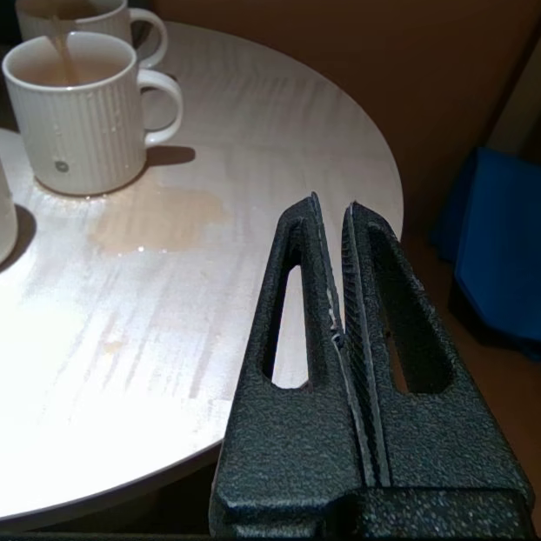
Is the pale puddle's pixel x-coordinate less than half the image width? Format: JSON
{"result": "yes"}

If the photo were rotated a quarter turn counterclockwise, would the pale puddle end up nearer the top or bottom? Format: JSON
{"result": "bottom"}

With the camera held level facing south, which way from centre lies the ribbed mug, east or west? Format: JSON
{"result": "east"}

